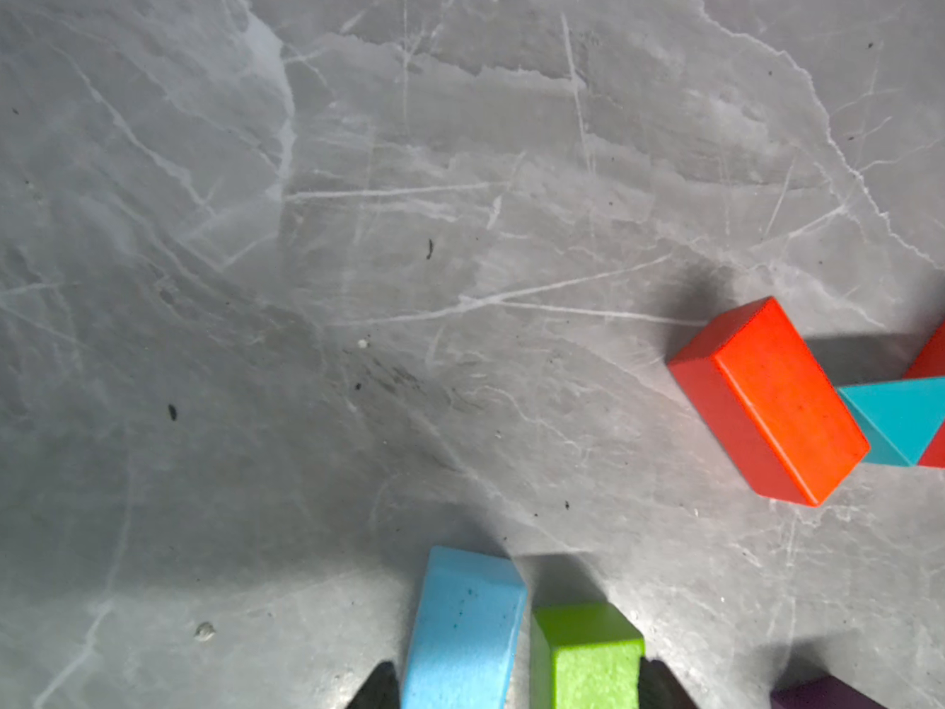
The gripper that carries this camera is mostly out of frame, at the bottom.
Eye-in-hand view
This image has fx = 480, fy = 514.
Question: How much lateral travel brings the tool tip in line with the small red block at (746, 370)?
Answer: Right by 6.6 centimeters.

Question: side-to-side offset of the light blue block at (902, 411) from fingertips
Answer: Right by 12.4 centimeters.

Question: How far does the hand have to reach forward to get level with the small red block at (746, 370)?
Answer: About 7.5 centimeters.

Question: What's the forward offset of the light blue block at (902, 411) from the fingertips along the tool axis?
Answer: About 8.0 centimeters.

